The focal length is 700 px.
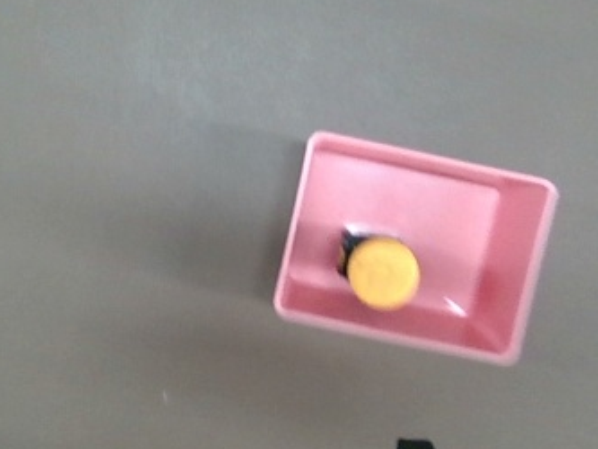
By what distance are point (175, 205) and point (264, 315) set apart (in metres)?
0.097

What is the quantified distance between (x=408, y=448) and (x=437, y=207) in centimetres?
34.6

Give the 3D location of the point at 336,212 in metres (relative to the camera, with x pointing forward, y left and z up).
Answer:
(0.476, -0.025, 0.008)

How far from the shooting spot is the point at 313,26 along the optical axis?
460 millimetres

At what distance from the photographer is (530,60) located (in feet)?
1.546

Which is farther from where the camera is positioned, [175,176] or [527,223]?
[175,176]

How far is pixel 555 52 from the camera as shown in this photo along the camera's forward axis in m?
0.472

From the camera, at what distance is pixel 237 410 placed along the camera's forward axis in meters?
0.489

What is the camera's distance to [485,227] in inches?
18.97

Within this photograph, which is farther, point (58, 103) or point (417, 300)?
point (417, 300)

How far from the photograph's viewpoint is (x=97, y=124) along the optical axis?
1.507ft

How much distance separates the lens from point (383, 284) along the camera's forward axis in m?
0.396

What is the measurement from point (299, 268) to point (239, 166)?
0.081m

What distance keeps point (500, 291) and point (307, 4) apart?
22.4cm

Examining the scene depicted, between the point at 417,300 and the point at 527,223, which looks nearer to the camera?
the point at 527,223

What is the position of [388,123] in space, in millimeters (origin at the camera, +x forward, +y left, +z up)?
(471, -59, 68)

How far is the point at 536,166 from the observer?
0.481m

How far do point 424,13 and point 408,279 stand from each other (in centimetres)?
18.5

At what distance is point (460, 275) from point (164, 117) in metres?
0.228

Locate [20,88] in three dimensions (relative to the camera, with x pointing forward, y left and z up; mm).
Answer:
(453, 188, 92)

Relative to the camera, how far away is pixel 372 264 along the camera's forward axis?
39.5 cm
